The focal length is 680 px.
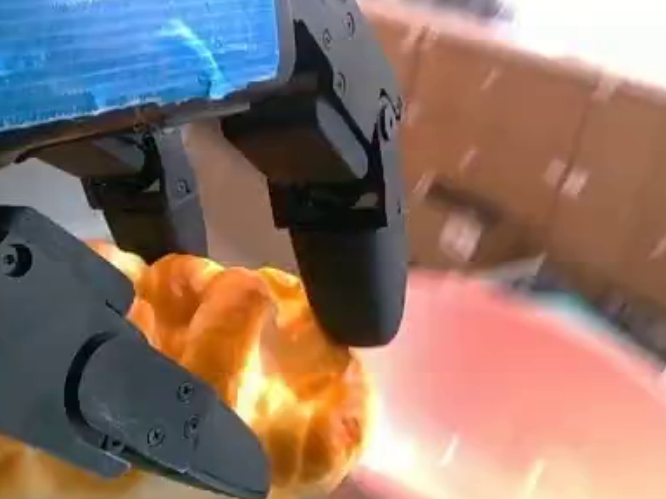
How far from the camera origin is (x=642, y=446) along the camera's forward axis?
1.112 feet

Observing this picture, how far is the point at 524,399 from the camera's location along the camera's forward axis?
395 mm

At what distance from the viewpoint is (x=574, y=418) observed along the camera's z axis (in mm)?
378

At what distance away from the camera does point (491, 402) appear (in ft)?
1.314

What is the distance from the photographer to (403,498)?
249 millimetres

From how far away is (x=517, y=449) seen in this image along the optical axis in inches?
15.17

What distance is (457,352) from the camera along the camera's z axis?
0.407 meters

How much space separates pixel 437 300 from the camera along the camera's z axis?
16.02 inches

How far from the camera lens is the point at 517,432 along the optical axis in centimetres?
39.0
